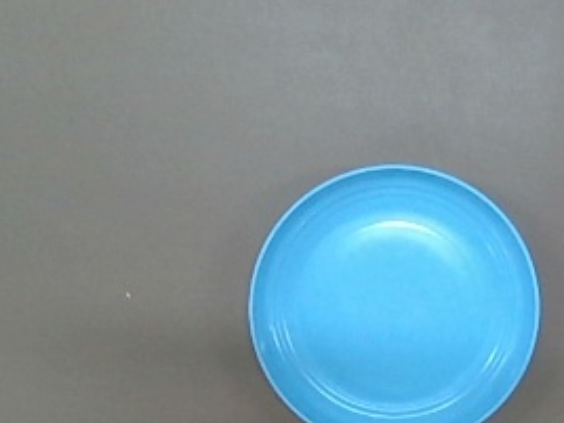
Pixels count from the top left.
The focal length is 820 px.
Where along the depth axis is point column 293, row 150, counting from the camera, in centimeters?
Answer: Approx. 57.4 cm.
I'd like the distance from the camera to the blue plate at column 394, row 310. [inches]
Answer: Approx. 22.2 in.
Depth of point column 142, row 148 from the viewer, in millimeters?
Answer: Approx. 586 mm.
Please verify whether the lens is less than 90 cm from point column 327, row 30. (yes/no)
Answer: Yes.
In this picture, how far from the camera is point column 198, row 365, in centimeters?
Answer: Approx. 58.9 cm.
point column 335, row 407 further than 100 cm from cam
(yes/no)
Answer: No.
